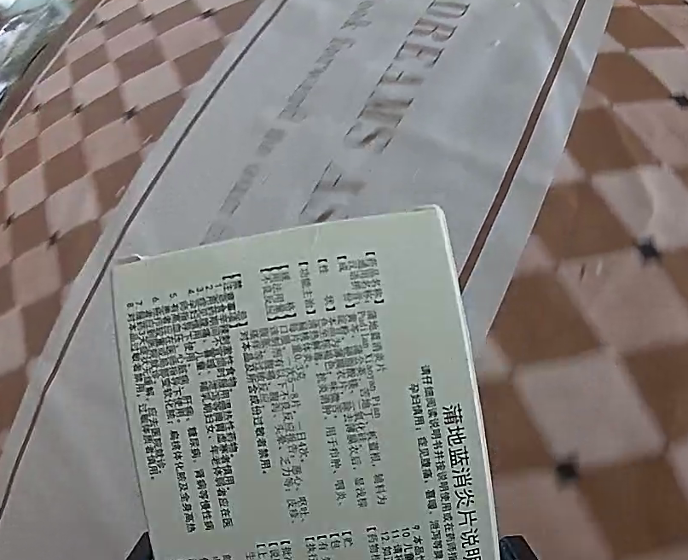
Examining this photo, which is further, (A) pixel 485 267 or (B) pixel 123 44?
(B) pixel 123 44

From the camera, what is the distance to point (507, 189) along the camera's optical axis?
0.270 meters

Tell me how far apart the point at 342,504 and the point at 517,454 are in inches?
5.77

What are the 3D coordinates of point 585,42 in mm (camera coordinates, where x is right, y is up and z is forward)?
(157, 168, 302)

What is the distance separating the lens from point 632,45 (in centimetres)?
29.3

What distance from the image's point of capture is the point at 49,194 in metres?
0.386

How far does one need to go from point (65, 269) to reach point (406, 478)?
0.328 meters

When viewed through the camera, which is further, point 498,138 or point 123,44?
point 123,44

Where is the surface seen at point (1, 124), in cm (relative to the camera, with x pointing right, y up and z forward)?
(-36.9, 19.7, 48.0)

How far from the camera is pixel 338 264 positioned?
106mm

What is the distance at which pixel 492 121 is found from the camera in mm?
290

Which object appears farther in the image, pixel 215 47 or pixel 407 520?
pixel 215 47

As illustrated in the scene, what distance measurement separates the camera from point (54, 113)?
17.34 inches

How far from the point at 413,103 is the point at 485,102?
0.043 m

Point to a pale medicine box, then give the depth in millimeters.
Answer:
(311, 475), 95 millimeters

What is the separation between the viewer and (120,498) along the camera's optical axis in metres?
0.257

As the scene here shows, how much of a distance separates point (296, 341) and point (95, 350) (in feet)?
0.820

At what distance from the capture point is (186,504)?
93mm
